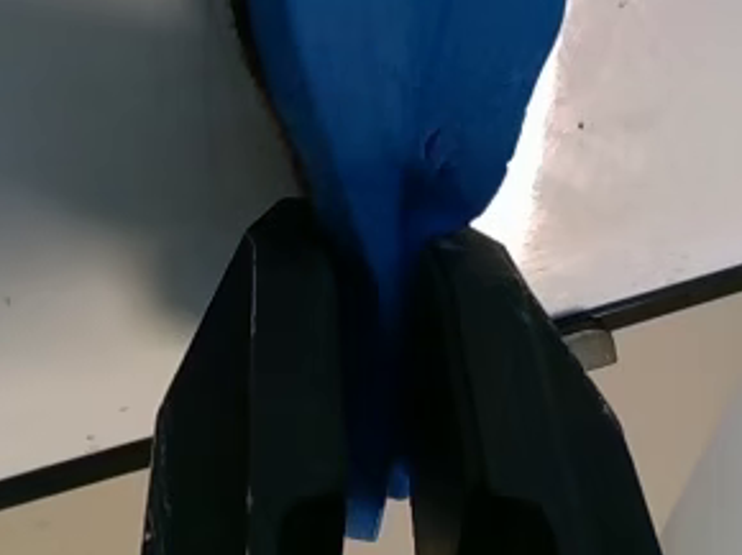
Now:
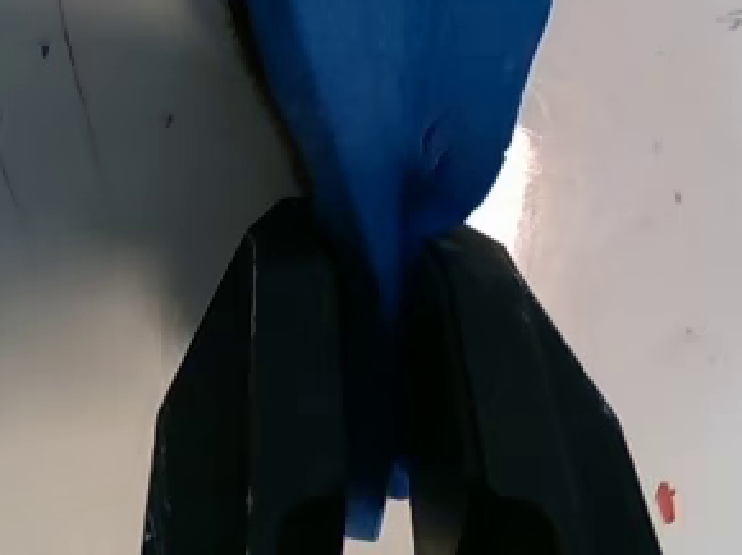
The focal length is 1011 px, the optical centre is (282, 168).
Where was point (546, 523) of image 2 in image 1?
on the gripper
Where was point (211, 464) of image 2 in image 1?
on the gripper
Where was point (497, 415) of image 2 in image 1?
on the gripper
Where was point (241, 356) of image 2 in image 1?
on the gripper
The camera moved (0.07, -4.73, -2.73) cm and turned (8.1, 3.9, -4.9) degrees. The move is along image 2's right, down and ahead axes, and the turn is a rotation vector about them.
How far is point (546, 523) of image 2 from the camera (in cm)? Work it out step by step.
Match in image 1: it moves with the camera, so can't triangulate
Depth by eye ≈ 7.5 cm
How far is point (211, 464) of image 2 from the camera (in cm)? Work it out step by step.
Match in image 1: it moves with the camera, so can't triangulate
Depth by eye ≈ 8.0 cm
